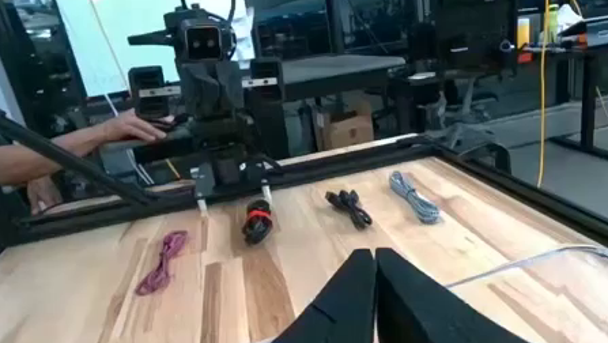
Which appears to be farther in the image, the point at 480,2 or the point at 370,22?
the point at 370,22

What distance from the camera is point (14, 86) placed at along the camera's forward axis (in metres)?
3.36

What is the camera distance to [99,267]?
0.58m

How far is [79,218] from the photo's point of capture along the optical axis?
726 millimetres

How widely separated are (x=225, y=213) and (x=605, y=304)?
19.94 inches

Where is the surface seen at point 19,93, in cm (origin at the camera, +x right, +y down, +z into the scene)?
(-207.8, -57.0, 337.6)

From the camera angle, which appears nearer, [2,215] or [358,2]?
[2,215]

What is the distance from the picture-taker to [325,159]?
824 mm

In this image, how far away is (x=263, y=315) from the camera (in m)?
0.42

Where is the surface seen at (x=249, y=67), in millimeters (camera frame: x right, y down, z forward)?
(-72, -140, 607)

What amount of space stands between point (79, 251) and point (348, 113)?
276.4 centimetres

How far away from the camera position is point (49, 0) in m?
3.19

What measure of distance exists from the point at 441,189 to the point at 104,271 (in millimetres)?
464

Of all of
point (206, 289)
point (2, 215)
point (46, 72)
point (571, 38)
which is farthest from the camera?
point (46, 72)

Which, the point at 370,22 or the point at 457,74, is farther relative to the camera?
the point at 370,22

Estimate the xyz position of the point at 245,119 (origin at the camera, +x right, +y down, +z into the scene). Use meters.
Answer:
(-0.094, -0.085, 0.729)

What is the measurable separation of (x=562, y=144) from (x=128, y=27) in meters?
3.09

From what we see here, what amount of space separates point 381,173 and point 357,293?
0.67 m

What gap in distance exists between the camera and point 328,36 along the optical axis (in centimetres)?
167.3

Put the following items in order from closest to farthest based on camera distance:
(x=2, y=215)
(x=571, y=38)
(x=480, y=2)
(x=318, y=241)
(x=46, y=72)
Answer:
(x=318, y=241) → (x=2, y=215) → (x=480, y=2) → (x=571, y=38) → (x=46, y=72)

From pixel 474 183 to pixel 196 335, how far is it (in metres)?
0.44

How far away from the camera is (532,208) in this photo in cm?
51.9

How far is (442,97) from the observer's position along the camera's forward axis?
2.47 metres
